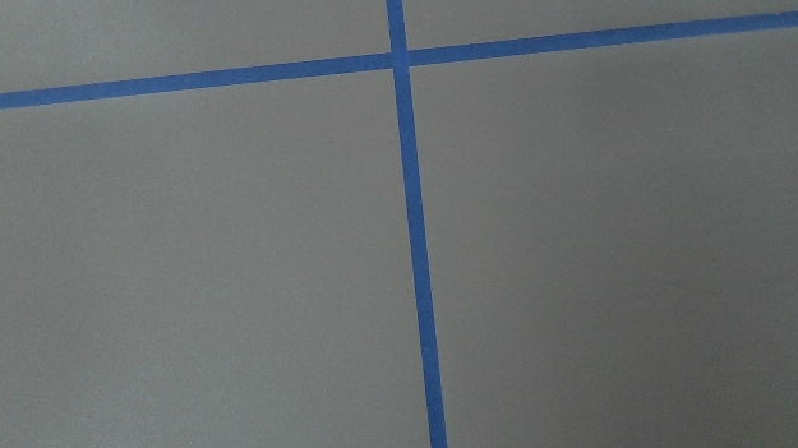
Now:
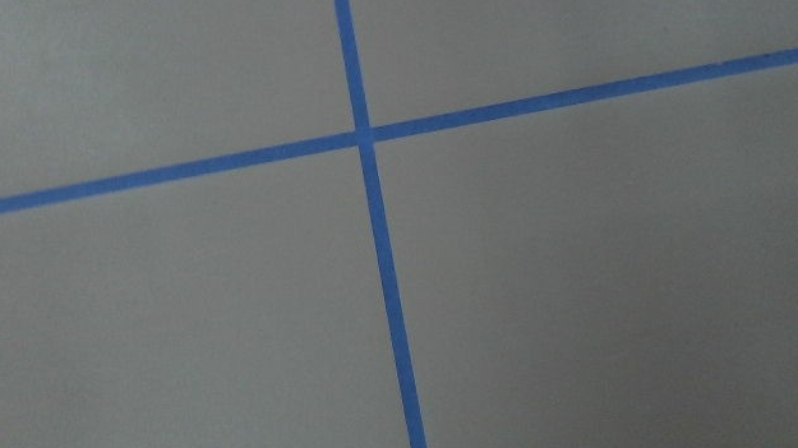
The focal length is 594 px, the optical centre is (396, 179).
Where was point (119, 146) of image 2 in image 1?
[143, 48]
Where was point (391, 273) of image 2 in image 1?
[417, 202]
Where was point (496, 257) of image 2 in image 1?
[526, 194]
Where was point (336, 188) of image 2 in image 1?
[367, 110]
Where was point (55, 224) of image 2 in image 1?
[72, 124]
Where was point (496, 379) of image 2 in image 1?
[515, 317]
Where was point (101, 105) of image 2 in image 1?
[126, 3]
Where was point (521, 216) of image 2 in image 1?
[556, 154]
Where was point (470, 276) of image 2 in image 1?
[498, 211]
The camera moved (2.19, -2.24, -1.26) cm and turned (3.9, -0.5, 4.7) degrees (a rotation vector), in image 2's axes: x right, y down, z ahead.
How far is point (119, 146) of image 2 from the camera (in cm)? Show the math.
In image 1: (143, 48)
Lens distortion: small
With the camera's turn undone = (143, 48) rotated by (-3.9, 0.5, -4.7) degrees = (144, 111)
Disparity in y = 111 - 146 = -35 px
Pixels from centre = 111 - 179 = -68 px
Depth = (focal length * move down - pixels from centre * move ahead) / disparity = (594 * (-2.24) - (-68) * (-1.26)) / (-35) = (-1330.56 - 85.68) / (-35) = -1416.24 / (-35) = 40.5 cm
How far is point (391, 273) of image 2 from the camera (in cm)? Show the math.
In image 1: (417, 202)
Lens distortion: small
With the camera's turn undone = (417, 202) rotated by (-3.9, 0.5, -4.7) degrees = (426, 241)
Disparity in x = 426 - 391 = 35 px
Pixels from centre = 426 - 396 = 30 px
Depth = (focal length * move right - pixels from centre * move ahead) / disparity = (594 * 2.19 - 30 * (-1.26)) / 35 = (1300.86 - (-37.8)) / 35 = 1338.66 / 35 = 38.2 cm
